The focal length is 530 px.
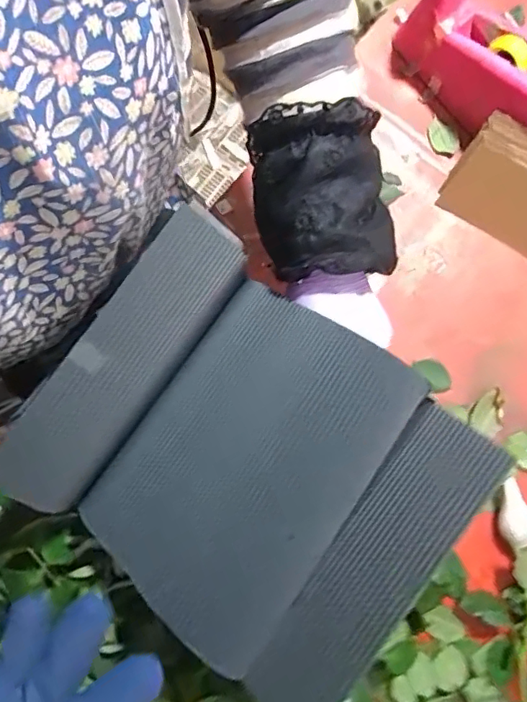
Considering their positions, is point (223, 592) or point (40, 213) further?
point (223, 592)

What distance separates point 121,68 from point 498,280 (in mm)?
450

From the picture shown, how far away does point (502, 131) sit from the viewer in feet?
1.629

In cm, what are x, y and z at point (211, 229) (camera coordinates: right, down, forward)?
(-3.5, -8.4, 34.8)

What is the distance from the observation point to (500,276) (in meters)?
0.545

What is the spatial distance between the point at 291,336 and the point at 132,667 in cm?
21.1

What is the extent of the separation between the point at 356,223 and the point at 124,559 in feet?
0.886

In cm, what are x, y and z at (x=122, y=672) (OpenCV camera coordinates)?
(-6.1, 13.7, 24.6)

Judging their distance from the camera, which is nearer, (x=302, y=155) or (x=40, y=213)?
(x=40, y=213)

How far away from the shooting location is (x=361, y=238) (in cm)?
35.4

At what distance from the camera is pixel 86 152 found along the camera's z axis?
235 mm

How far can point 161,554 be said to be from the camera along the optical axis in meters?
0.361

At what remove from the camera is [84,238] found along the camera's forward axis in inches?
11.27

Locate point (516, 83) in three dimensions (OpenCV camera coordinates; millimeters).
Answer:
(241, -256, 474)

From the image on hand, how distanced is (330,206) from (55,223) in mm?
177

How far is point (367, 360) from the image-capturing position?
1.134 feet

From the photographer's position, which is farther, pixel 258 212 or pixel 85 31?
pixel 258 212

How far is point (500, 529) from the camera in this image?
1.760ft

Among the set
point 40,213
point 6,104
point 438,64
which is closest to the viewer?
point 6,104

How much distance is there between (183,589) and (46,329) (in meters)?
0.187

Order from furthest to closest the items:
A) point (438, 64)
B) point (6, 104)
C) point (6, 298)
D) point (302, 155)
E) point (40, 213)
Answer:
point (438, 64) > point (302, 155) > point (6, 298) > point (40, 213) > point (6, 104)

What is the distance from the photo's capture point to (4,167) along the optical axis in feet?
0.706

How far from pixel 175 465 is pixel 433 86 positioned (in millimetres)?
473
